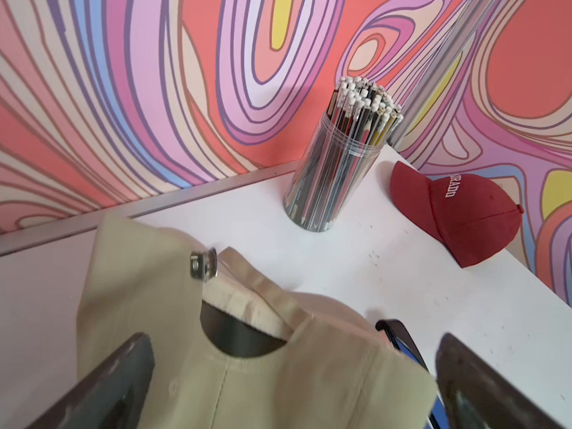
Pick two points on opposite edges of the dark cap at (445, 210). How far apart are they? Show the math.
Actual size: about 13.2 cm
Edges: (426, 232), (477, 176)
Size in pixels = sqrt((477 - 426)^2 + (232 - 176)^2) = 76 px
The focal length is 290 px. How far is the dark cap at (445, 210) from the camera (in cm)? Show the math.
Depth = focal length * actual size / size in pixels = 290 * 13.2 / 76 = 50.4 cm
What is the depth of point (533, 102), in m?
0.552
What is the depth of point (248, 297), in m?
0.240
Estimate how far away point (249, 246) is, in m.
0.367
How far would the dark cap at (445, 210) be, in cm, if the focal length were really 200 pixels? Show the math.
Depth = focal length * actual size / size in pixels = 200 * 13.2 / 76 = 34.7 cm
